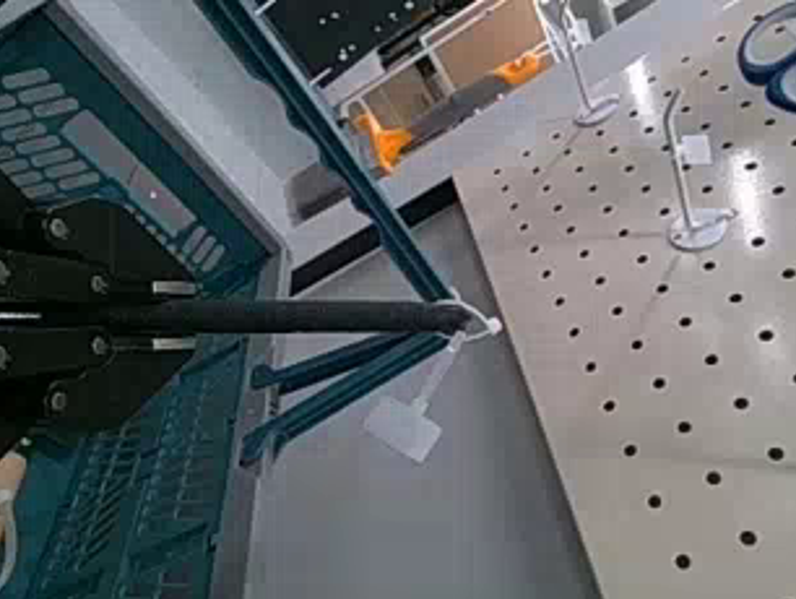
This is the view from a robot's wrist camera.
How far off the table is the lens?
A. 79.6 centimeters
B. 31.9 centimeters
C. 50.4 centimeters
B

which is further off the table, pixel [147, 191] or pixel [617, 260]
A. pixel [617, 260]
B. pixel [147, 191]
B

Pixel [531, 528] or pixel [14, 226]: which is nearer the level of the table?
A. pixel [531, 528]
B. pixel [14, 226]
A

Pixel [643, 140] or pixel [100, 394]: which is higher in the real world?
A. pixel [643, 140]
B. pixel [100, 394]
B

